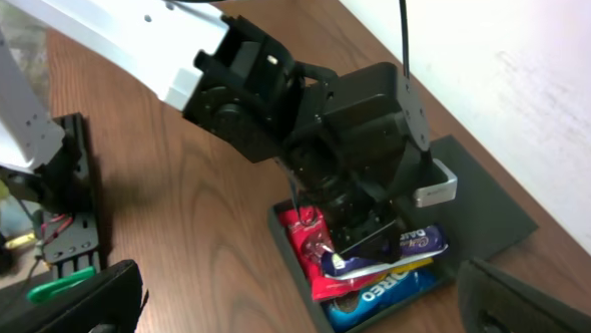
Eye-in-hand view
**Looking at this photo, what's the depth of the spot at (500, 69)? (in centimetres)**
about 64.2 cm

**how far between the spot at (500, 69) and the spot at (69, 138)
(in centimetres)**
about 76.5 cm

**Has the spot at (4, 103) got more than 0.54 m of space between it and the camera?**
no

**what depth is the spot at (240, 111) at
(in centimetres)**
about 21.9 cm

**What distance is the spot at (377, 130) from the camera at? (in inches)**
about 9.1 in

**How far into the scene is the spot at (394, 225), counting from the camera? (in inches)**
about 11.9 in

